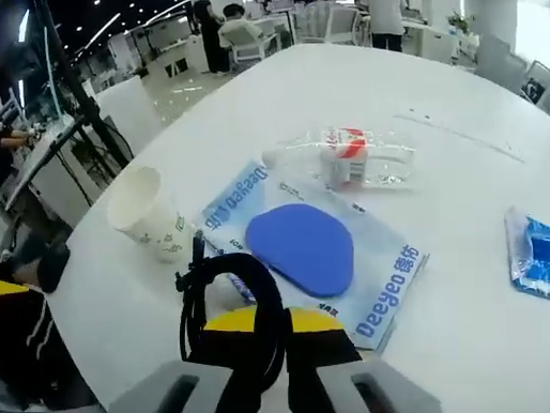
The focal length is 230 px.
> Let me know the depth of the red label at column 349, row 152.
21.1cm or so.
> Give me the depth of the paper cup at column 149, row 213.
Close to 16.2cm.
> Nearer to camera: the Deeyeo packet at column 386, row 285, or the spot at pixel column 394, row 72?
That's the Deeyeo packet at column 386, row 285.
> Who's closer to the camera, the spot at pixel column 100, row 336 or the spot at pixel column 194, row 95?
The spot at pixel column 100, row 336, by the look of it.
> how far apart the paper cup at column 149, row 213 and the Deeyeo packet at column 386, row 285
Best guess: 19.8cm.
